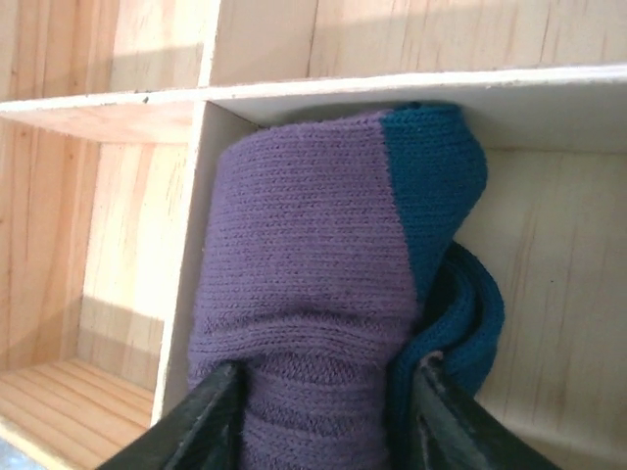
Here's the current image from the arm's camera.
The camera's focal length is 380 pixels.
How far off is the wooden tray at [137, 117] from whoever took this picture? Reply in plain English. About 0.119 m.
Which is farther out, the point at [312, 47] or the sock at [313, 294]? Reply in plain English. Farther: the point at [312, 47]
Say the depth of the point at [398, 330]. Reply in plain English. Close to 0.072 m.
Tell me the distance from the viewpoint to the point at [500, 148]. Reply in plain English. Roughly 0.103 m from the viewpoint.
